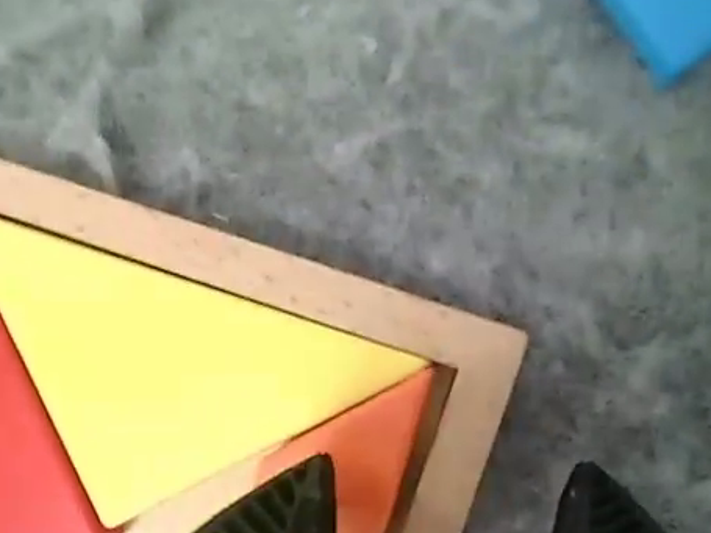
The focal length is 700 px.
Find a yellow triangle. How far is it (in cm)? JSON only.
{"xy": [167, 379], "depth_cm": 13.1}
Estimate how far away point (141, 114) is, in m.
0.137
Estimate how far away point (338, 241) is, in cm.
13.2
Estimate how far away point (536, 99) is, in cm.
12.5
